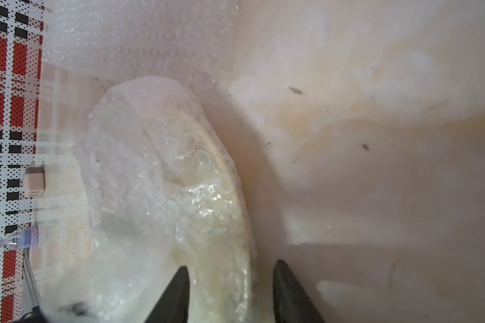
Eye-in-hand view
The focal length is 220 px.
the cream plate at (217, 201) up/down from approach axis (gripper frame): 0.02m up
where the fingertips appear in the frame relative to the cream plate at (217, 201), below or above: below
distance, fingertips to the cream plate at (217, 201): 0.03m
